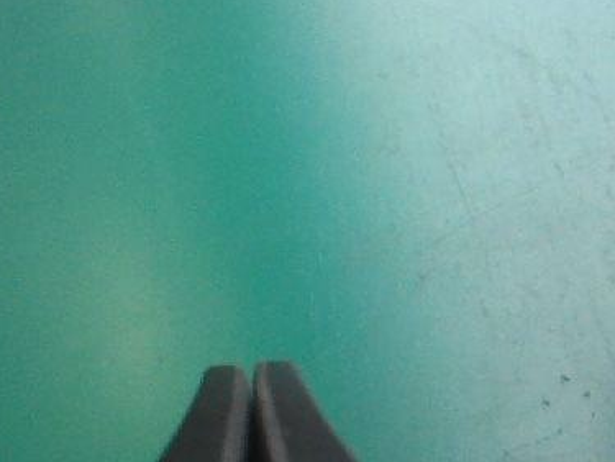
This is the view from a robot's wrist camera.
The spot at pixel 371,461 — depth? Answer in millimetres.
360 mm
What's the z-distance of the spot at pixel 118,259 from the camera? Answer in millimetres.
445 mm
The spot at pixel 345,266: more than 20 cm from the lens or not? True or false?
true
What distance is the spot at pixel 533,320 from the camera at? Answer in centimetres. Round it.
37 cm
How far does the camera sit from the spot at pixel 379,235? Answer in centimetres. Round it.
41 cm
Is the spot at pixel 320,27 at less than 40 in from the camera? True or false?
true
